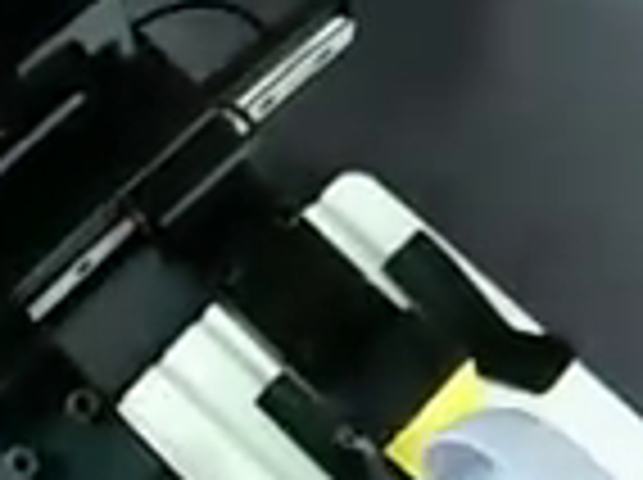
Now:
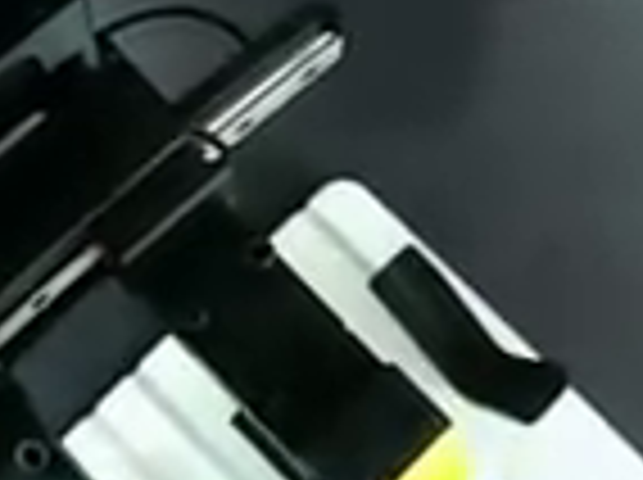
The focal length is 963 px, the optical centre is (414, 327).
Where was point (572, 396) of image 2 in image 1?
[579, 369]
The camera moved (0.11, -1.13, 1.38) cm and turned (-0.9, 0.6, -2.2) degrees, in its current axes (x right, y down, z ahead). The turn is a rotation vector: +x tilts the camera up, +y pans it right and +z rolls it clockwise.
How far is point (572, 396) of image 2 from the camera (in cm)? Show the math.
In image 1: (579, 369)
Lens distortion: small
With the camera's turn undone = (579, 369) rotated by (0.9, -0.6, 2.2) degrees = (567, 360)
Parallax in y = 360 - 396 = -36 px
Pixels from centre = 360 - 327 = 33 px
Depth = (focal length × move down - pixels from centre × move ahead) / parallax = (963 × (-1.13) - 33 × 1.38) / (-36) = (-1088.19 - 45.54) / (-36) = -1133.73 / (-36) = 31.5 cm
